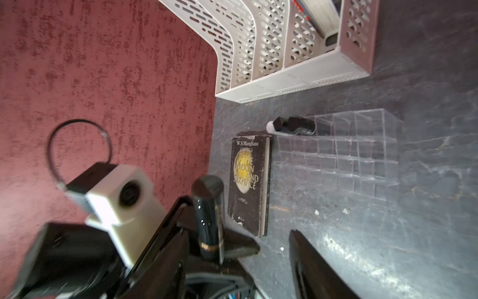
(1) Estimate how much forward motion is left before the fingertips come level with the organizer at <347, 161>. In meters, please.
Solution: 0.156 meters
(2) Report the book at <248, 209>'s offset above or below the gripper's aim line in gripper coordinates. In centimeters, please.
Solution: Down: 22.7 centimeters
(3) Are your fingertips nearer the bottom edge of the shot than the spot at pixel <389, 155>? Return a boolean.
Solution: True
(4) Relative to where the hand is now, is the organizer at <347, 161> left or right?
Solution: Right
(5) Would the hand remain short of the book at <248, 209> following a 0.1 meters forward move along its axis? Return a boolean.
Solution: True
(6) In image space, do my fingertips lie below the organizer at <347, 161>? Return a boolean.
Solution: True
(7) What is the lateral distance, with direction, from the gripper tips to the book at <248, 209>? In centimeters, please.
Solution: Right: 2.8 centimeters
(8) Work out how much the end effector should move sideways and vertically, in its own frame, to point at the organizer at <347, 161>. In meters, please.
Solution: Right: 0.167 meters, down: 0.044 meters
